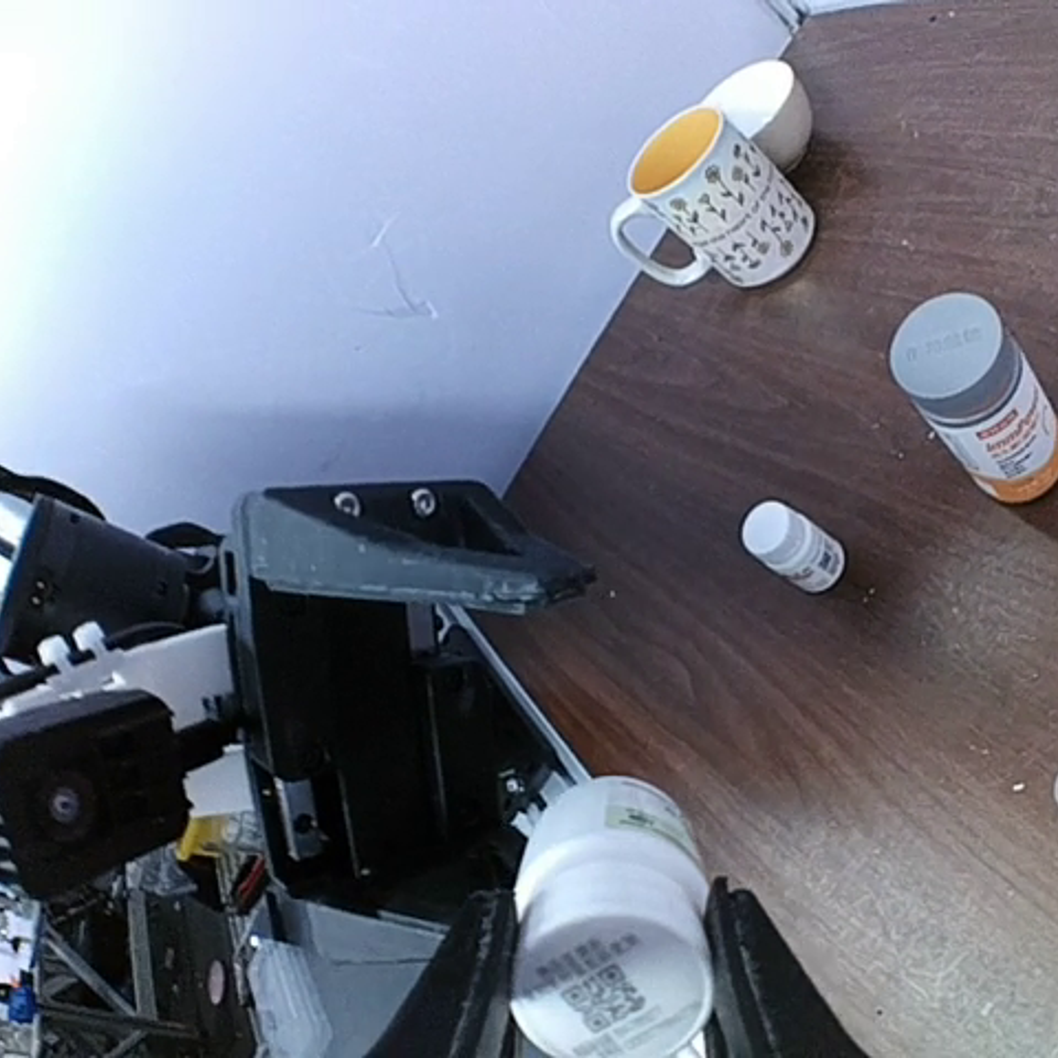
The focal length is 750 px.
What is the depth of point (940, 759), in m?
0.316
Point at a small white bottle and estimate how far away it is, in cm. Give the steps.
Pixel: (783, 538)
Opposite edges: (777, 571), (810, 521)
Size in the image = √((810 - 777)² + (571 - 521)²) = 60 px
Actual size ≈ 3.1 cm
Depth = focal length · actual size / size in the image = 750 · 3.1 / 60 = 38.8 cm
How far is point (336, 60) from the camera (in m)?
0.522
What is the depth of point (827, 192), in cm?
52.3
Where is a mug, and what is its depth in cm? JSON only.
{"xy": [702, 177], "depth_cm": 44.9}
